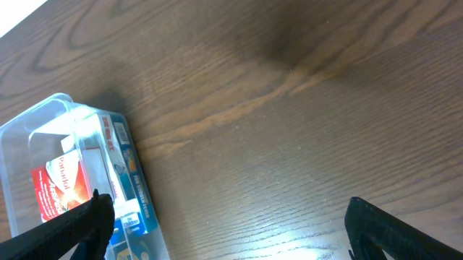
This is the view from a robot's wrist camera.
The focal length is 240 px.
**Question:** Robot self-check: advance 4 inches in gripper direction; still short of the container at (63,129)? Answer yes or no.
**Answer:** yes

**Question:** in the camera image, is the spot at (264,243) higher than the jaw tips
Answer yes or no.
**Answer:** no

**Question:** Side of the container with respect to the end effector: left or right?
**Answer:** left

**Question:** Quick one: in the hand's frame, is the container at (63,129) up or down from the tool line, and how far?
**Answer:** down: 2.6 inches

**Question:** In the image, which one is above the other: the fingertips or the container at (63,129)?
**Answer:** the container at (63,129)

